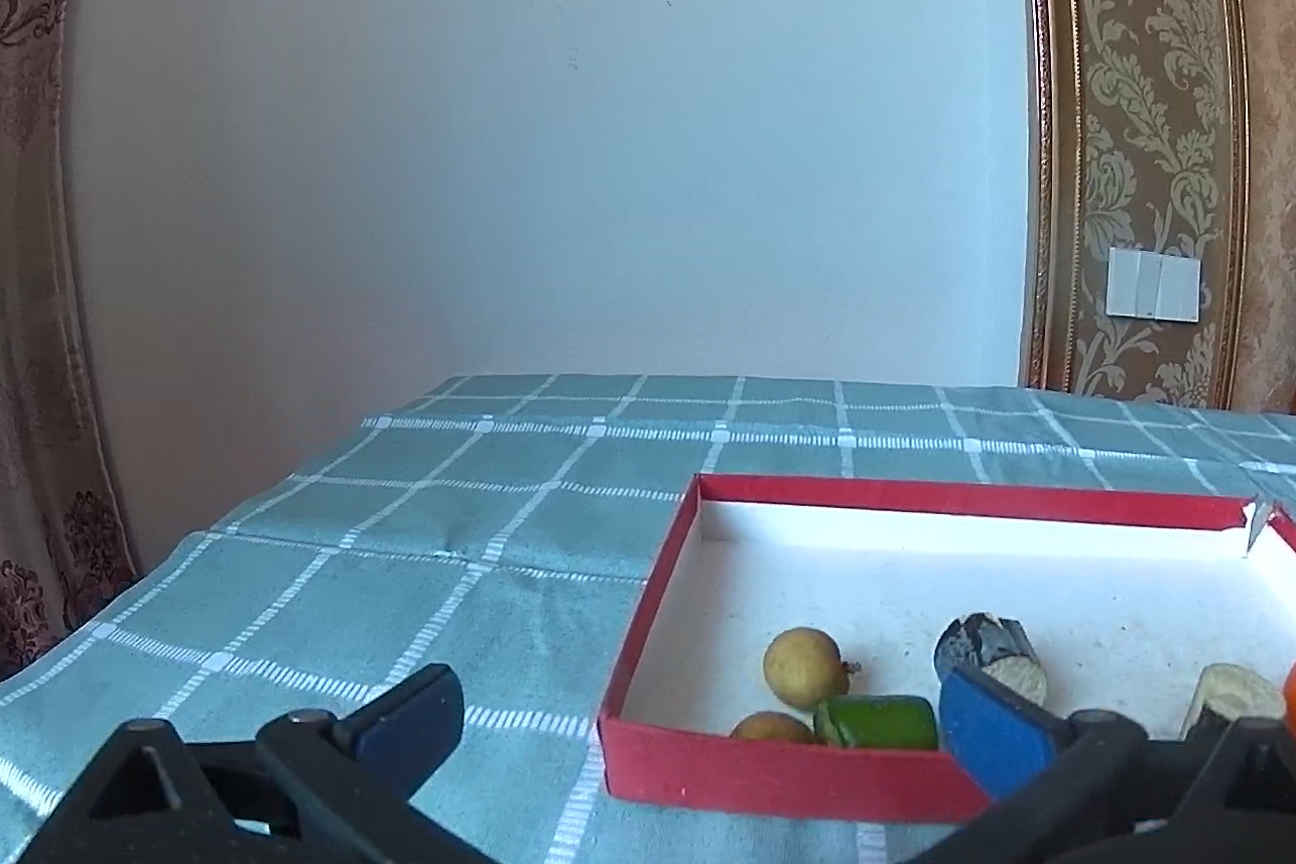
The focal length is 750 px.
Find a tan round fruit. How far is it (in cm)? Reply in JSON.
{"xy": [766, 726], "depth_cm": 21.6}
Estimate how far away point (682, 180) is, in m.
0.816
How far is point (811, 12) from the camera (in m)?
0.752
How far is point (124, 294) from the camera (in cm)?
74.7
